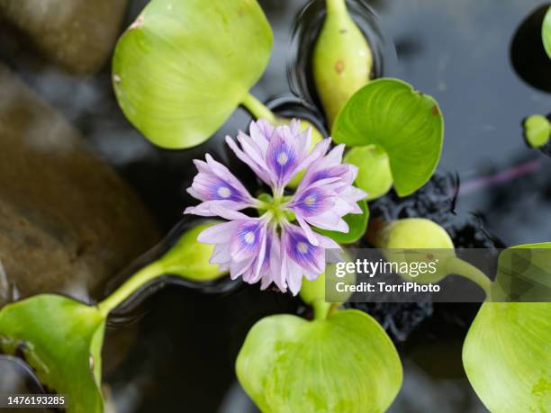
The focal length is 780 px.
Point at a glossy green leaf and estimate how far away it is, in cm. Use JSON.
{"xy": [395, 130], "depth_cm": 48.7}
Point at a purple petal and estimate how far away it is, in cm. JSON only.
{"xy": [217, 184], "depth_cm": 42.8}
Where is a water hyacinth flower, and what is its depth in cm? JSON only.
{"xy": [278, 210], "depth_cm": 44.2}
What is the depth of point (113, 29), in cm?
60.7
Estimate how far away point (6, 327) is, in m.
0.518
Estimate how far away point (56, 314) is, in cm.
51.8
